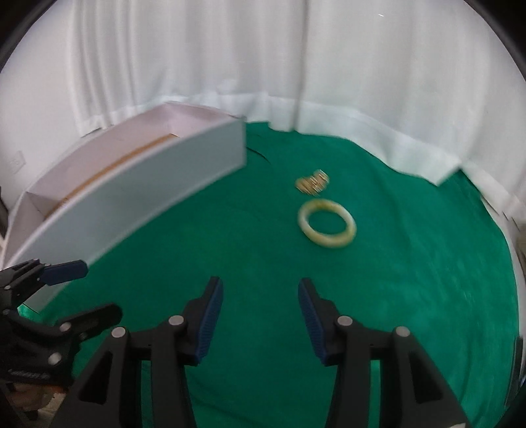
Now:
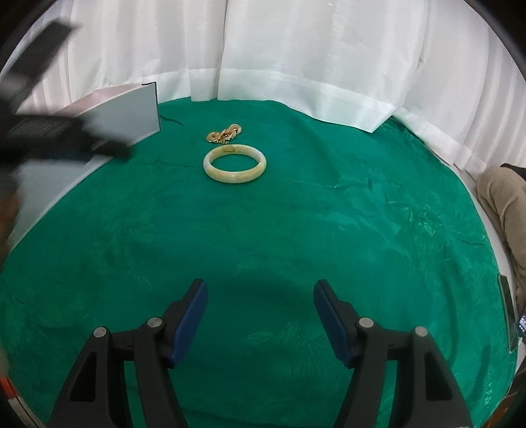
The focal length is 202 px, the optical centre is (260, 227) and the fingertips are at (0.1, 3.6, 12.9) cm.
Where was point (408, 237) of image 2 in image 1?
[452, 304]
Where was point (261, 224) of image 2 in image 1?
[350, 292]
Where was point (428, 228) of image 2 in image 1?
[469, 295]
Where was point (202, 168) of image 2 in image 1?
[298, 224]
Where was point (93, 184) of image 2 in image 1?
[182, 218]
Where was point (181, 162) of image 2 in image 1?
[276, 213]
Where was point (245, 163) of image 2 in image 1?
[336, 224]
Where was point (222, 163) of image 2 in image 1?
[316, 221]
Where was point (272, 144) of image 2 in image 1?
[355, 201]
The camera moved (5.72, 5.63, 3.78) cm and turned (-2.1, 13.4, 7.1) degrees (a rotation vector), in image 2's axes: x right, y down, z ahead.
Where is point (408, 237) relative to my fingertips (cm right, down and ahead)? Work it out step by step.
Match in image 1: (452, 304)
Lens distortion: too large to triangulate
Depth by eye ≈ 18.5 cm
Right of the camera ≈ 17.0 cm
Down from the camera ≈ 1.1 cm
From the fingertips = (right, down, depth) - fingertips = (17.0, 1.1, 18.5) - (0.1, 3.6, 12.9) = (16.9, -2.5, 5.6) cm
Between the fingers? no
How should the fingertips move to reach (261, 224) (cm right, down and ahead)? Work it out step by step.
Match in image 1: (350, 292)
Lens distortion: too large to triangulate
Depth by eye ≈ 18.3 cm
Right of the camera = (x - centre x) · depth / focal length = (261 - 260) · 18.3 / 202 = 0.1 cm
Down from the camera = (y - centre y) · depth / focal length = (224 - 227) · 18.3 / 202 = -0.3 cm
From the fingertips = (right, down, depth) - fingertips = (0.1, -0.3, 18.3) - (0.1, 3.6, 12.9) = (0.0, -3.9, 5.4) cm
Between the fingers? no
